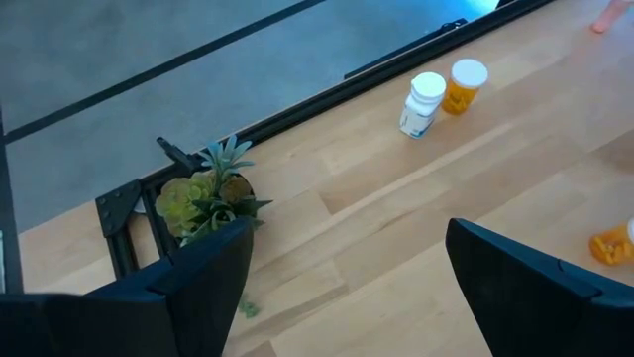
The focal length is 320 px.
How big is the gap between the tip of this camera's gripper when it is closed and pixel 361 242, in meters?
0.300

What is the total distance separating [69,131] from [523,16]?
1.952m

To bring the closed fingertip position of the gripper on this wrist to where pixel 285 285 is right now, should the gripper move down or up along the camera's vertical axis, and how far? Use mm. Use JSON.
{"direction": "down", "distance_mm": 106}

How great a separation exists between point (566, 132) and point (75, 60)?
2.322 meters

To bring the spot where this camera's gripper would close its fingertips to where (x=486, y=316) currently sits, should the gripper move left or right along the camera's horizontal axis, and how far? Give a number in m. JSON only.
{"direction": "right", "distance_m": 0.035}

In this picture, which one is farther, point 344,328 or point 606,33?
point 606,33

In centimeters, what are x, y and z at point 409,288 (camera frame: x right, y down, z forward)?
(10.5, 12.5, 37.5)

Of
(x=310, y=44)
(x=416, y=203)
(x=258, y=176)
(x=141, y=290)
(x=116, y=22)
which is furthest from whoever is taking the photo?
(x=116, y=22)

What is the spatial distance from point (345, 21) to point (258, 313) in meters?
1.797

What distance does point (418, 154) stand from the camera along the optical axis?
0.445 m

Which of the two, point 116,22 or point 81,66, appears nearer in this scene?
point 81,66

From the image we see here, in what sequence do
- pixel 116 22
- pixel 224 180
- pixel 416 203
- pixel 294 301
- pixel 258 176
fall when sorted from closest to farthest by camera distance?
pixel 224 180 < pixel 294 301 < pixel 416 203 < pixel 258 176 < pixel 116 22

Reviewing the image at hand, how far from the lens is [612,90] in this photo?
463 millimetres

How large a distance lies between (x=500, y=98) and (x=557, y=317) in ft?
1.603

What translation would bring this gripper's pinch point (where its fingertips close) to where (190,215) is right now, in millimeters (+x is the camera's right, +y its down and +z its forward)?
(-146, 17, 227)

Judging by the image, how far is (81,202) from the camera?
1.436m

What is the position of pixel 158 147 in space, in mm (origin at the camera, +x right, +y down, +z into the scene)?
(-770, -163, 1528)

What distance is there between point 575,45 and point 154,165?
1.543 m

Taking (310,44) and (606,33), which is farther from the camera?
(310,44)

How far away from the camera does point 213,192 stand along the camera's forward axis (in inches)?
13.30

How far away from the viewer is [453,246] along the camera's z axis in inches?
4.01

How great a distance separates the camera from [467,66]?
418 millimetres

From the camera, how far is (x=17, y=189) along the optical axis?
150.0 centimetres

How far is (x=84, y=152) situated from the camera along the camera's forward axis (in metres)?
1.557

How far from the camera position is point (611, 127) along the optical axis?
17.30 inches

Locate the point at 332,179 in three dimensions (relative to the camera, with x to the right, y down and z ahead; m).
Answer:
(0.017, -0.002, 0.440)

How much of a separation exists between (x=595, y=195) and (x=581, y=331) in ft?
1.505
